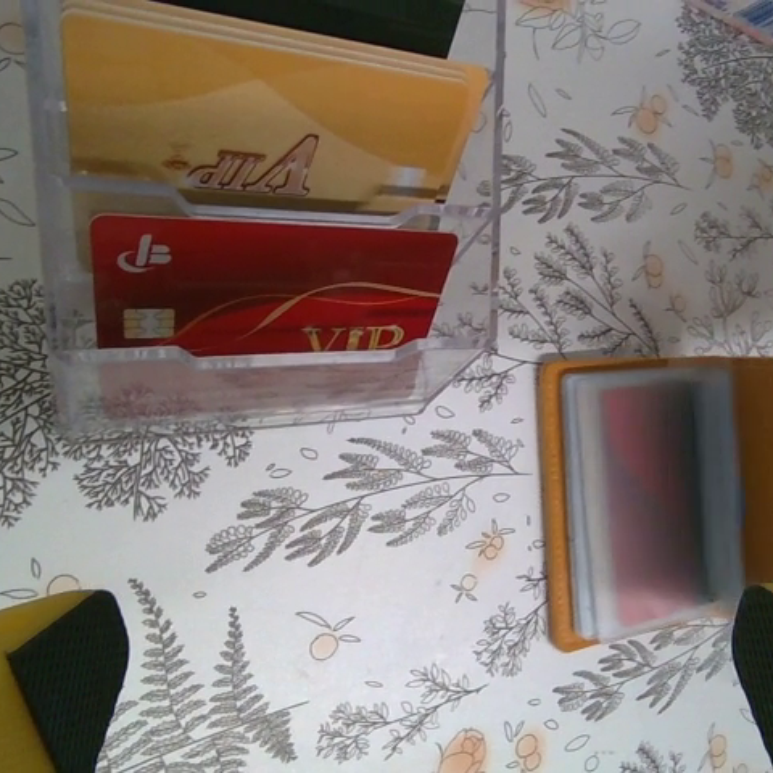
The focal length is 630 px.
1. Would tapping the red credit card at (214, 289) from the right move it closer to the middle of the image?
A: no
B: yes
A
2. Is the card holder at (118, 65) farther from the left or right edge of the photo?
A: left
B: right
B
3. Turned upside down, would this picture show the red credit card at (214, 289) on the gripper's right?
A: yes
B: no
A
